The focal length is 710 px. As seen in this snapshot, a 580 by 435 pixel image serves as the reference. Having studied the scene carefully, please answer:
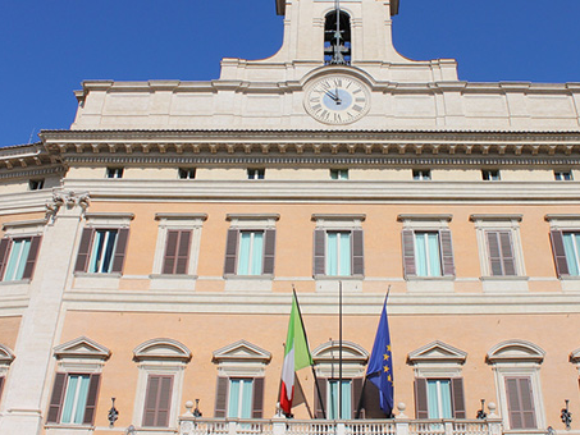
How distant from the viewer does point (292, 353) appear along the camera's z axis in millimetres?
18144

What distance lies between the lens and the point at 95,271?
2115 cm

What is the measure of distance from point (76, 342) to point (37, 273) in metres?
2.91

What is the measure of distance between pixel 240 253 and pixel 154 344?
11.8ft

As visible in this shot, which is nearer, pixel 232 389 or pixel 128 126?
pixel 232 389

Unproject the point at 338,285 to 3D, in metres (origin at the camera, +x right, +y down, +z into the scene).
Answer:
(1.39, 1.95, 20.20)

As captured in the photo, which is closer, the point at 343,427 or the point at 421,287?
the point at 343,427

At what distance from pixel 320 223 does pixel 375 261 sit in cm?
207

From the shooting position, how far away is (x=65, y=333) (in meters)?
20.1

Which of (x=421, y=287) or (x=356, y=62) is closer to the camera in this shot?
(x=421, y=287)

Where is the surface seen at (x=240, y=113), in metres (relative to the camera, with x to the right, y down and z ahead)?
(-1.62, -3.42, 23.49)

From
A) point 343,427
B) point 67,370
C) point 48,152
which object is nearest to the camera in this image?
point 343,427

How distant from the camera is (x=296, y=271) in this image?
20563mm

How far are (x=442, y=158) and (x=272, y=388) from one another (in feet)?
29.3

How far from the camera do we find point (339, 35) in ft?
86.2

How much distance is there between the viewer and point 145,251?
21326 mm

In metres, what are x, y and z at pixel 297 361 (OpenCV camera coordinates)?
(0.20, 3.66, 18.14)

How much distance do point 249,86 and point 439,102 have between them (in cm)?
638

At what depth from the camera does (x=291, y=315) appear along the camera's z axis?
732 inches

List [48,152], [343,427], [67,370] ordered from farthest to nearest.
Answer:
[48,152] → [67,370] → [343,427]

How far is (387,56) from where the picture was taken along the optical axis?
25093mm

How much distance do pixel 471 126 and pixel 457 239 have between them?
4.19 metres

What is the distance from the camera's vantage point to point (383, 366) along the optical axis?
1795cm
